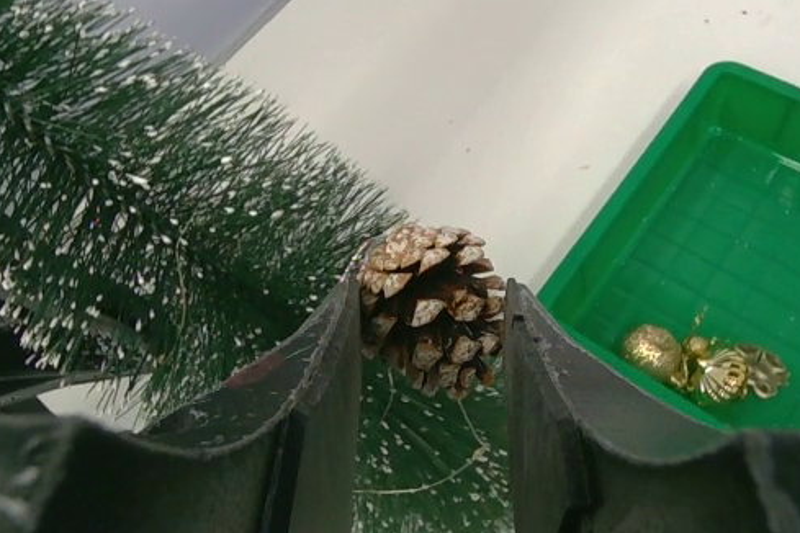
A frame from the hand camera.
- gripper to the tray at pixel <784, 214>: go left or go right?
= right
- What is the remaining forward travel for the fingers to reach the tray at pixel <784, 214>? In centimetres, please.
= 21.3
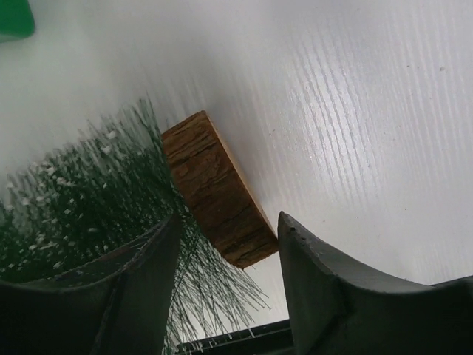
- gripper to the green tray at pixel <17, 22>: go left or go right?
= left
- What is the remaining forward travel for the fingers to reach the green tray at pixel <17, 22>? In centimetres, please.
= 9.3
